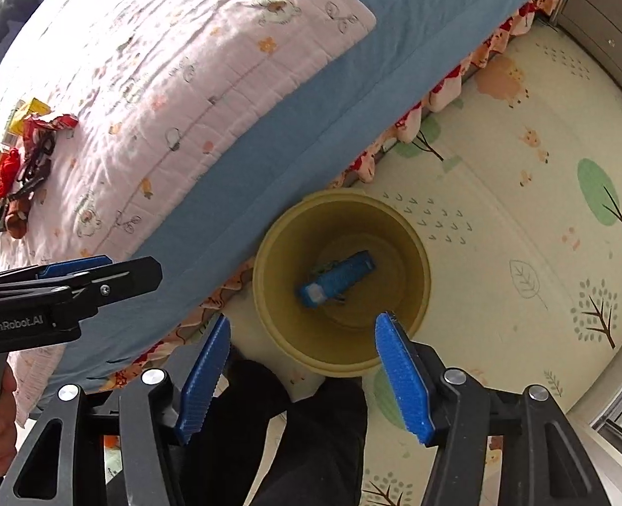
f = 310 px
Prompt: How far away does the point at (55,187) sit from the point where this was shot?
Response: ~0.315 metres

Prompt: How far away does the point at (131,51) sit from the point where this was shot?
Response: ~0.286 metres

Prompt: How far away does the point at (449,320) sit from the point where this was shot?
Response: ~0.651 metres

